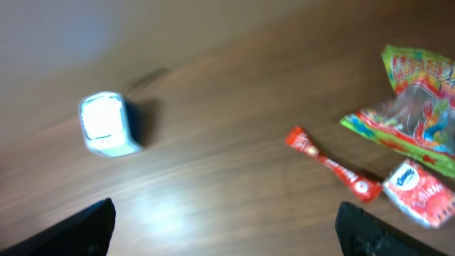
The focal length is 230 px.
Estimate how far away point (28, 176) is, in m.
0.632
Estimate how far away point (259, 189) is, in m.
0.394
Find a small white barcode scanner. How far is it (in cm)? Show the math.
Location: (108, 114)
Edges: (105, 92), (114, 157)
Apparent span = √((114 - 105)² + (157 - 92)²) = 66 px
Real span ≈ 14.2 cm
Depth = focal length × real span / apparent span = 230 × 14.2 / 66 = 49.5 cm
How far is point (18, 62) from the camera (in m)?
0.443
